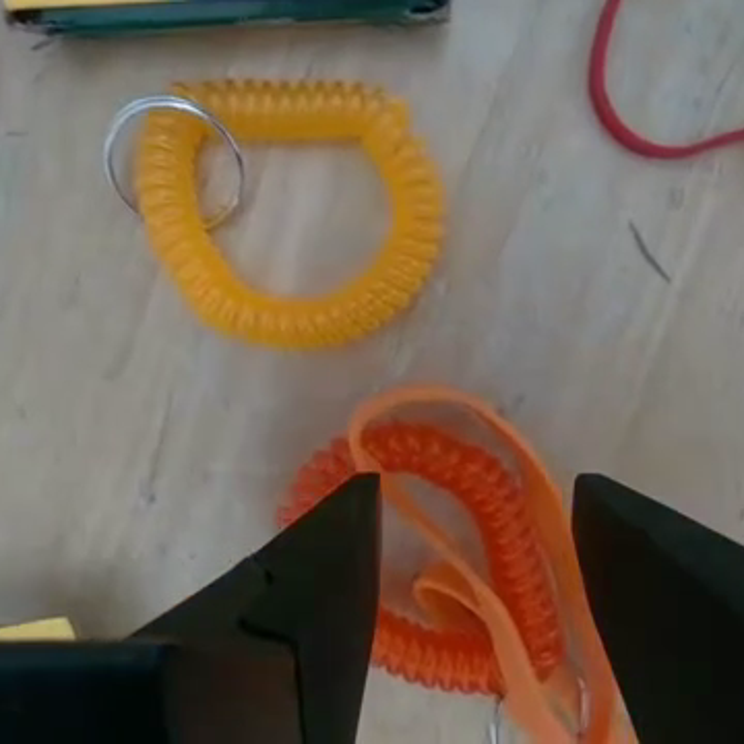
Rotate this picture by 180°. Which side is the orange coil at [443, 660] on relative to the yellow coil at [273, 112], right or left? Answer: left
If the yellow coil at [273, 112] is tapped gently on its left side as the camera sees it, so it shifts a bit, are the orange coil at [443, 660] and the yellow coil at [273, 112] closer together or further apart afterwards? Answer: closer together
